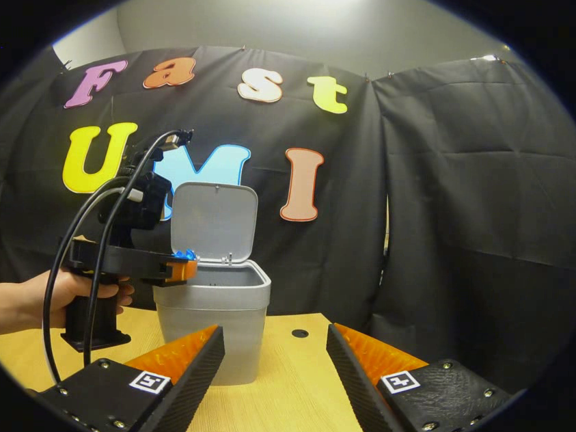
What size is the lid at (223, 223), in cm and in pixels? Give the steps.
Physical size ≈ 18.9 cm
Opposite edges: (171, 219), (254, 226)
Size in the image = √((254 - 171)² + (226 - 219)²) = 83 px
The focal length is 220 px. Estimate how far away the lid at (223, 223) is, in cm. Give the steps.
Depth = focal length · physical size / size in the image = 220 · 18.9 / 83 = 50.1 cm
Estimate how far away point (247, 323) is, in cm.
33.0
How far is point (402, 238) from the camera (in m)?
0.702
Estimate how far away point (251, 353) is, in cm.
35.1
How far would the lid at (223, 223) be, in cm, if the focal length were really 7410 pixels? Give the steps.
Depth = focal length · physical size / size in the image = 7410 · 18.9 / 83 = 1687.3 cm
